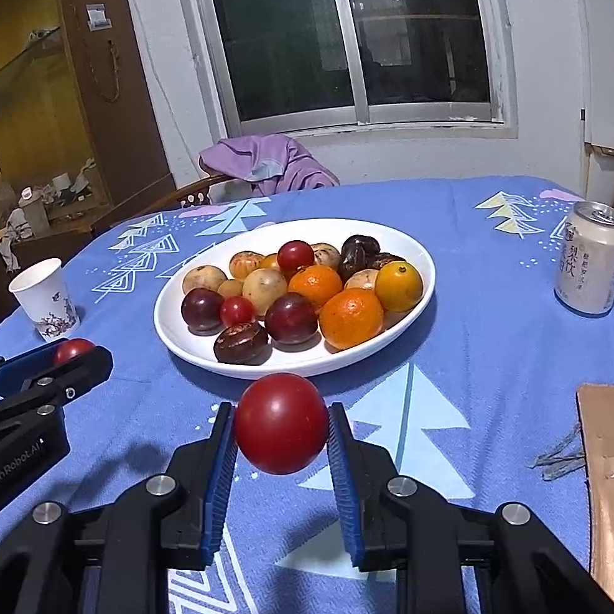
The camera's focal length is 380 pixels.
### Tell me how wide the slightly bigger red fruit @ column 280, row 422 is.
~0.029 m

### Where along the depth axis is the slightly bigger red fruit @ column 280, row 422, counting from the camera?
~0.106 m

